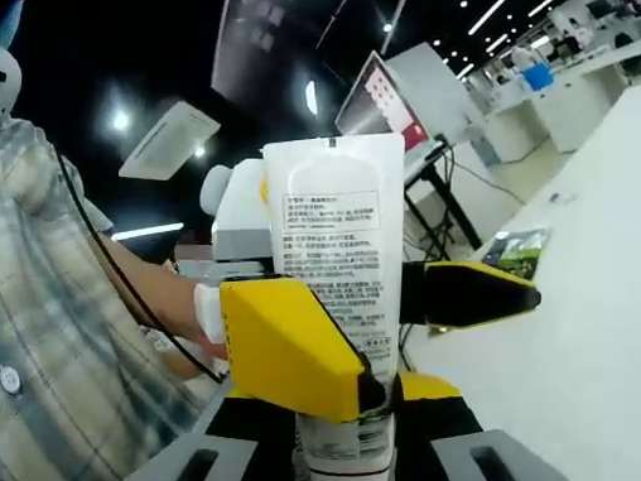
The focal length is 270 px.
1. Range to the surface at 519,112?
It's roughly 2510mm from the lens.
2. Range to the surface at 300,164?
It's roughly 99mm from the lens.
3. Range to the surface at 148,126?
It's roughly 1912mm from the lens.
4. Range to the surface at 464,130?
It's roughly 3528mm from the lens.
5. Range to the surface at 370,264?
It's roughly 96mm from the lens.
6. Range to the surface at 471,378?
It's roughly 203mm from the lens.
